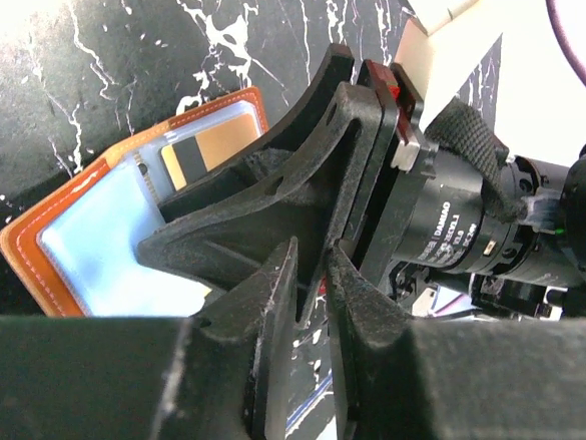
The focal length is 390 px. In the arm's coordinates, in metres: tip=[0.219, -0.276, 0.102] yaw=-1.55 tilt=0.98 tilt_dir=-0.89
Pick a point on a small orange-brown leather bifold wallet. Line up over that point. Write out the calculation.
Small orange-brown leather bifold wallet: at (214, 143)
Spot straight below the gripper: (305, 250)
Offset right in the picture ≈ 0.021 m, ignoring height (the point only appears left of the landing spot because of the viewpoint)
Offset up in the picture ≈ 0.029 m
Picture right, in the arm's axes = (cos(yaw), sin(yaw)) = (cos(-1.55), sin(-1.55)) = (0.021, -1.000)
Picture up, in the arm's axes = (-sin(yaw), cos(yaw)) = (1.000, 0.021)
Move = offset right × picture right + offset up × picture up = 0.021 × (0.021, -1.000) + 0.029 × (1.000, 0.021) = (0.029, -0.020) m
Target = tip + move = (0.219, -0.276) + (0.029, -0.020) = (0.248, -0.296) m
Distance to move = √(0.029² + (-0.020)²) = 0.035 m
Lined up already (within 0.02 m)? 0.035 ≥ 0.02, so no
